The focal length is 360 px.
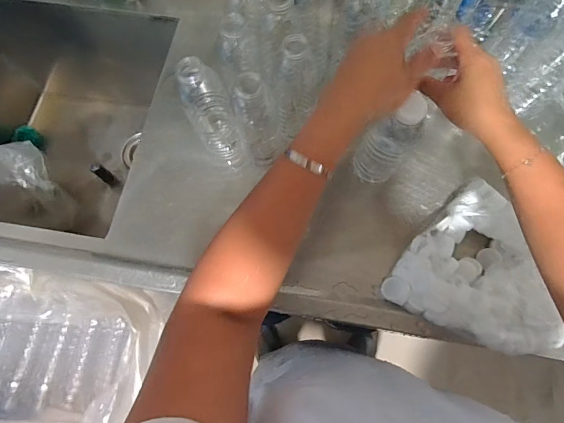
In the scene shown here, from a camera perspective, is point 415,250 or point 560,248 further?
point 415,250

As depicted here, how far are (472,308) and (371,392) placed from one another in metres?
0.217

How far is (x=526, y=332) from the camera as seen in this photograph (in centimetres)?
44.8

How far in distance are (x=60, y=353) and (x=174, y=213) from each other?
0.498 metres

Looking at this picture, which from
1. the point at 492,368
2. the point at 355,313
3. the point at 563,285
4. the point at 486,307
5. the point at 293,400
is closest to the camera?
the point at 293,400

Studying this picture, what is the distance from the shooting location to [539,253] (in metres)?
0.347

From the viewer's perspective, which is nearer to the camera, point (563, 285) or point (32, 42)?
point (563, 285)

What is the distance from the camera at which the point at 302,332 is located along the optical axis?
1.305 m

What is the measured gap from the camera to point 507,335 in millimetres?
450

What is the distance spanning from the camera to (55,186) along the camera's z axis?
73.3 centimetres

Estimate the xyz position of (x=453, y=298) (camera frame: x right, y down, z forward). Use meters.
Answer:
(0.216, 0.108, 0.456)

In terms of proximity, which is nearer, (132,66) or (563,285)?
(563,285)

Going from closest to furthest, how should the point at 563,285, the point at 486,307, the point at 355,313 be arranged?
the point at 563,285, the point at 486,307, the point at 355,313

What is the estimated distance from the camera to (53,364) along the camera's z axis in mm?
790

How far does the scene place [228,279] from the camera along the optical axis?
30.4cm

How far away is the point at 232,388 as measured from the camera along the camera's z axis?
10.50 inches

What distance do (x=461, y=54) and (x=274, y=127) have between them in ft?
0.883

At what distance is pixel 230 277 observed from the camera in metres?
0.305

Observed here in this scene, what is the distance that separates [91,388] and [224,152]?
63.0 cm

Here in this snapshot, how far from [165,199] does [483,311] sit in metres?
0.471

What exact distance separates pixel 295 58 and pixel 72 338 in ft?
2.535

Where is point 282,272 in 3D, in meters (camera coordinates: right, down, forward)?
(0.000, 0.054, 0.329)

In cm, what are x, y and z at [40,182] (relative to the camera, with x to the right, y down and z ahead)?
(-48.1, -5.9, 70.9)
